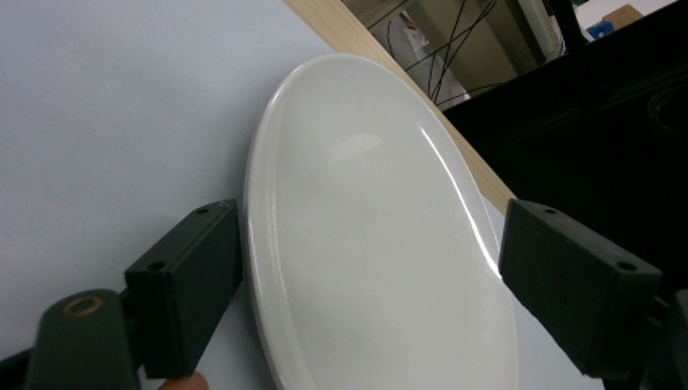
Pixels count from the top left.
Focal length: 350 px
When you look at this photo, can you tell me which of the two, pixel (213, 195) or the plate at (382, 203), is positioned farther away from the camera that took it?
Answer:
the plate at (382, 203)
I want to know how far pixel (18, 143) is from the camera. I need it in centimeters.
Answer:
7.8 cm
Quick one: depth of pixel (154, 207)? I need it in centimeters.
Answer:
9.7 cm
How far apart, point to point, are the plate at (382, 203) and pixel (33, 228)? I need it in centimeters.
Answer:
14.0 cm
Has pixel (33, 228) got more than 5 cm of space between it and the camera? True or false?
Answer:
true
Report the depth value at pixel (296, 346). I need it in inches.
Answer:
3.3 in
